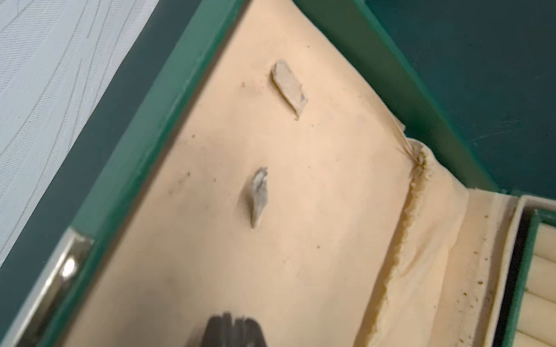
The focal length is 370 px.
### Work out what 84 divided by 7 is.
84 divided by 7 is 12.

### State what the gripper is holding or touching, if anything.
The gripper doesn't appear to be holding anything.

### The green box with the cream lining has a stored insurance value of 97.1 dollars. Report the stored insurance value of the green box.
The green box has a stored insurance value of 97.1 dollars.

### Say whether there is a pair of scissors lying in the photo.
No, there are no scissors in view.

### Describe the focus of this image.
Soft and slightly blurry.

### Work out how far the lid at (313, 182) is from the camera's viewpoint. A rough figure will do.
131 millimetres.

